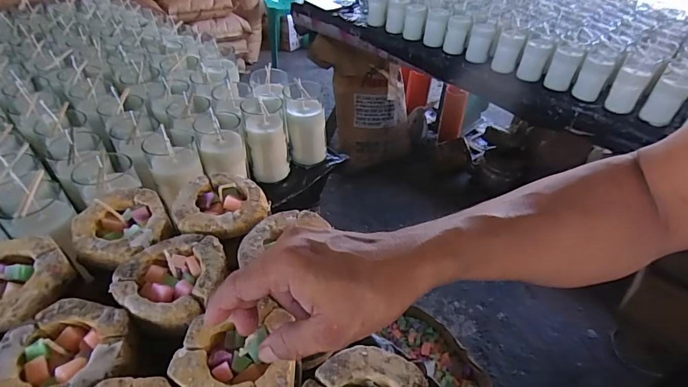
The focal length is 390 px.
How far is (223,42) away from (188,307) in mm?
2067

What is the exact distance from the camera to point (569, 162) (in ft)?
5.150

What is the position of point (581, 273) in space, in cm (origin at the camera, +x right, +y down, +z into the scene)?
(19.5, 6.5, 32.1)

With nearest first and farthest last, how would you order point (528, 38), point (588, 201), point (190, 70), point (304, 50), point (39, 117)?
point (588, 201), point (39, 117), point (190, 70), point (528, 38), point (304, 50)

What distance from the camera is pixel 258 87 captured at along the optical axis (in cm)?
68.8

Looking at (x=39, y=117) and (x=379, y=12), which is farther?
(x=379, y=12)

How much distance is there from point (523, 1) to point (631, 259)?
1.141 meters

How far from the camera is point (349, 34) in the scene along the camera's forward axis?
4.364ft

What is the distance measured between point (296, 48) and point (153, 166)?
92.19 inches

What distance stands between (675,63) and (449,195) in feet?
2.857

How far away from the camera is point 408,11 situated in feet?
3.934

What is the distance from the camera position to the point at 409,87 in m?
1.737

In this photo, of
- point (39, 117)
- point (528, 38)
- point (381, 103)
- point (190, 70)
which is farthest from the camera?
point (381, 103)

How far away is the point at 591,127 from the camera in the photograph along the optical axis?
96.1cm

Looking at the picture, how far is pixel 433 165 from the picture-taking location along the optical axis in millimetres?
1768

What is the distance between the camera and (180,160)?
1.749 feet

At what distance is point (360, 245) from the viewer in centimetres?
26.8

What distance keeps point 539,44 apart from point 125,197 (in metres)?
1.017

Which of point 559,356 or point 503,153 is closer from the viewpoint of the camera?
point 559,356

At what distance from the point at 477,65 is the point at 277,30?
5.680 ft

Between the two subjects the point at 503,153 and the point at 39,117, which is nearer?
the point at 39,117

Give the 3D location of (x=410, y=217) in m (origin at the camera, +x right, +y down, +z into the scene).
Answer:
(0.273, 0.099, 1.616)

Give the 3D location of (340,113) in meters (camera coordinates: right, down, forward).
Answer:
(-0.015, -0.361, 1.774)
